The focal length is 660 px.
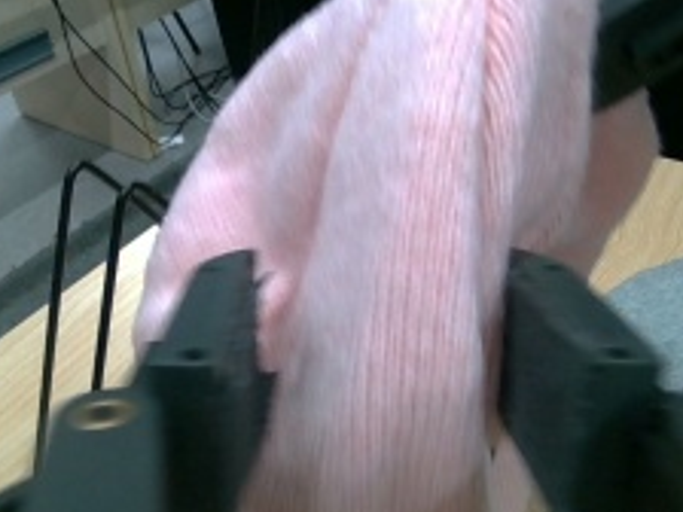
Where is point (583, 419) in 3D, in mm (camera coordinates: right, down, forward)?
(26, 18, 73)

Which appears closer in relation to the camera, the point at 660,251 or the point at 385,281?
the point at 385,281

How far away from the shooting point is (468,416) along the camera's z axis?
0.269ft

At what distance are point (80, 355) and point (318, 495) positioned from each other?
1.039ft

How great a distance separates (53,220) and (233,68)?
0.540 m

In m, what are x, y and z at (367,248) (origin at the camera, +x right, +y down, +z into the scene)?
(0.004, -0.001, 0.109)

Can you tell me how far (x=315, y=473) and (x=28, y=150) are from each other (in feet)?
6.054

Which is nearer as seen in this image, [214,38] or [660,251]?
[660,251]

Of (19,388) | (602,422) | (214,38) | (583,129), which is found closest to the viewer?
(602,422)

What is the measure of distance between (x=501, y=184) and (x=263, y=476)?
6.2 cm

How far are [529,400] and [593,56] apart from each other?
0.080 m

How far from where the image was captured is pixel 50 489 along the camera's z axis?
0.200 ft

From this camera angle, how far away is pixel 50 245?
1.415 meters

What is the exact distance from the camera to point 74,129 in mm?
1756

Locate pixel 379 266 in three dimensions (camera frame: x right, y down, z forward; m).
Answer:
(0.006, 0.002, 0.107)

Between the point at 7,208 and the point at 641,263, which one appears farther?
the point at 7,208

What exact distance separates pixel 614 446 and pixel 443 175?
51 millimetres

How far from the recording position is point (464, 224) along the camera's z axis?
10.8 centimetres

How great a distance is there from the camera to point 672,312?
1.239 ft

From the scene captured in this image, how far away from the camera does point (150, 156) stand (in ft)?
5.416

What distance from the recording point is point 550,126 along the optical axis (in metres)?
0.128

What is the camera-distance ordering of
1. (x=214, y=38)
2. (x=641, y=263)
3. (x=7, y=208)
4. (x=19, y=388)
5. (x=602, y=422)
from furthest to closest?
(x=214, y=38) > (x=7, y=208) > (x=641, y=263) > (x=19, y=388) > (x=602, y=422)

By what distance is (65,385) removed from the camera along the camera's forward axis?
0.367 metres
